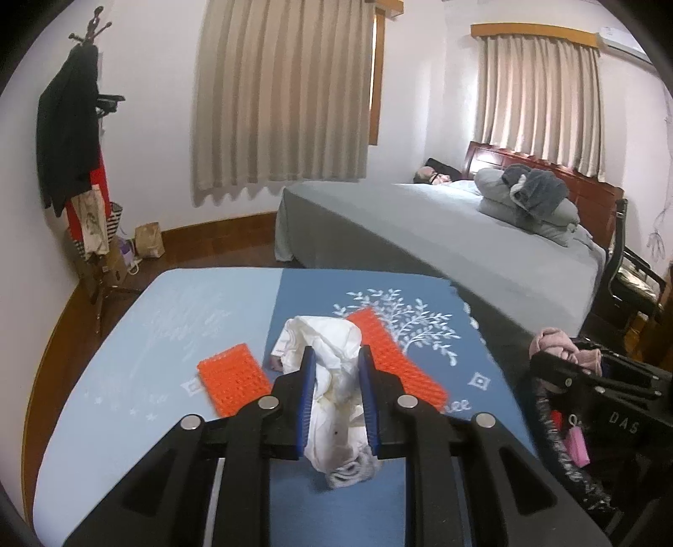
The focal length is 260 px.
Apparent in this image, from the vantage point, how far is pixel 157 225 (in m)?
1.575

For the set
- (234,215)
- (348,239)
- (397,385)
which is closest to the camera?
(397,385)

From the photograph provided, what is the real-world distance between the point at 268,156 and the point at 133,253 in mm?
1311

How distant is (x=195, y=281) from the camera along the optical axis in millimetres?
428

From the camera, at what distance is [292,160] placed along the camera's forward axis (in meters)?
1.912

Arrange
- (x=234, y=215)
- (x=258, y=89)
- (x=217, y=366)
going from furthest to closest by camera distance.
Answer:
(x=234, y=215) → (x=258, y=89) → (x=217, y=366)

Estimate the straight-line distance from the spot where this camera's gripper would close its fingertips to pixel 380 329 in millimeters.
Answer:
155

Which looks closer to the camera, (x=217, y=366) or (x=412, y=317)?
(x=217, y=366)

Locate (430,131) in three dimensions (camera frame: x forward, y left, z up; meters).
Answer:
(2.547, -1.126, 1.860)

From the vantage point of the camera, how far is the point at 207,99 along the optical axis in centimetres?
132.8

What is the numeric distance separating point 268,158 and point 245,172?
21.0 centimetres

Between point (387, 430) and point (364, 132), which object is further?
point (364, 132)

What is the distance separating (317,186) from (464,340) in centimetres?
135.9

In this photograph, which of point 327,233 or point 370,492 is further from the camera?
point 327,233

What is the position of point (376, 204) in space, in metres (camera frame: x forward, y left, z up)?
(1.188, -0.192, 0.394)

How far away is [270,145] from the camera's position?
69.36 inches

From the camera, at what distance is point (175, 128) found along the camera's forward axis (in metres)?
1.353

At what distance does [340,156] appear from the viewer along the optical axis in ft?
6.840

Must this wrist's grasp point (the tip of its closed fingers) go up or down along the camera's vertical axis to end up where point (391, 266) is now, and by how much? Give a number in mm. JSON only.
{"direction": "up", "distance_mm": 106}

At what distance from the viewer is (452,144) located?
2.493m

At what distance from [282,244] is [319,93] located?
4.372ft

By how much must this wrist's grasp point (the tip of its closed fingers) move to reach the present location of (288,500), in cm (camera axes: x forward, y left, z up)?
(2.4, 3.9, -14.0)

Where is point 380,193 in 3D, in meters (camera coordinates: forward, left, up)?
(1.459, -0.261, 0.559)

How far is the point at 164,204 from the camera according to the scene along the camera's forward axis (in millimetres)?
1598

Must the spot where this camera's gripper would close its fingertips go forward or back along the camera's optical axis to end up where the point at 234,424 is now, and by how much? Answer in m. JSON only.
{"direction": "back", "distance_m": 0.066}

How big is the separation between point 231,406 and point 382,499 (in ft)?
0.536

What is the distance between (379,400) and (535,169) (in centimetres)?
171.3
